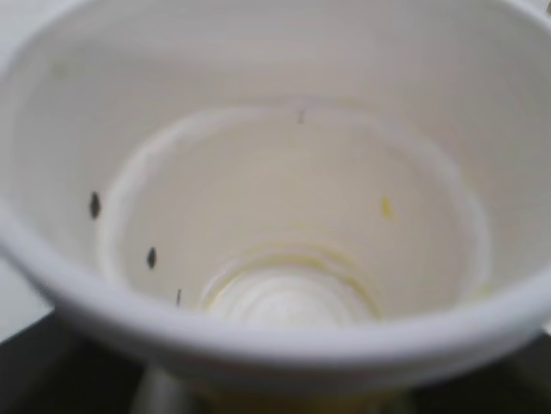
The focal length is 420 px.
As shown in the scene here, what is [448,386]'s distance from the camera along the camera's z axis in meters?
0.09

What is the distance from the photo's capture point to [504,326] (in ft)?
0.26

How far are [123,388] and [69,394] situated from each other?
27 mm

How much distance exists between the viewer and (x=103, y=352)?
85 millimetres

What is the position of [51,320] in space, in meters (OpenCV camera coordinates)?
(-0.043, 0.025, 0.082)

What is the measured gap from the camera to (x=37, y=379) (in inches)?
2.48

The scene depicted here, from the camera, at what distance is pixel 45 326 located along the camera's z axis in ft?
0.26

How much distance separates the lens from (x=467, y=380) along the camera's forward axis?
0.254 ft

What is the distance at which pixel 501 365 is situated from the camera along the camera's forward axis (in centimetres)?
6.7

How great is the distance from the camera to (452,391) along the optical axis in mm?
83

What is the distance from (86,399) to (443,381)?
0.07 meters

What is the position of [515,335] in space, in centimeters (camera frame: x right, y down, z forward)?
(4.3, 2.6, 7.7)

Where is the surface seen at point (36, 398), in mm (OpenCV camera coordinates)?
(-34, 29, 60)

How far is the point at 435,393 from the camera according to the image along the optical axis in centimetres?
9.1
